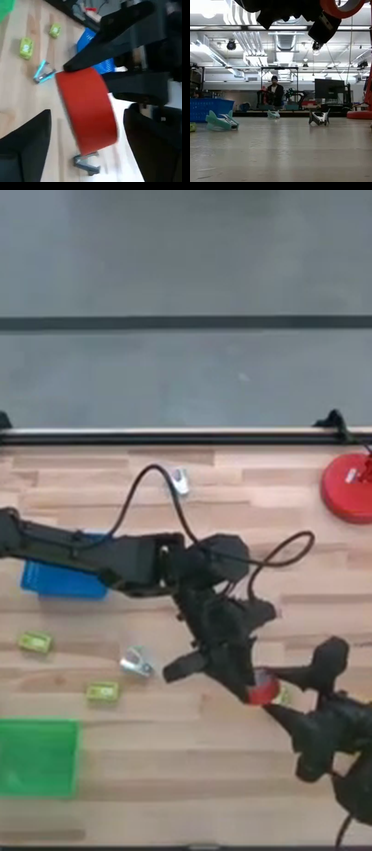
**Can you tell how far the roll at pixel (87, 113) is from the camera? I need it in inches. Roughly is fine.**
4

